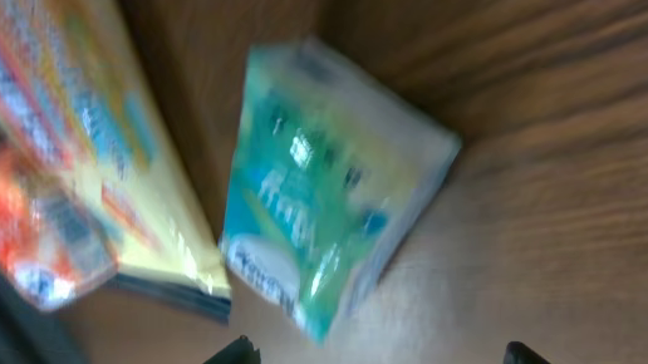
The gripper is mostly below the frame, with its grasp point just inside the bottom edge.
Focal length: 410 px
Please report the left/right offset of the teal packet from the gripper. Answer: Left by 0.3 in
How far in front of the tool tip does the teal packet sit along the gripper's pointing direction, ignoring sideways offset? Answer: Approx. 0.6 in
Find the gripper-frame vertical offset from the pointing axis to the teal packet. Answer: Up by 1.7 in
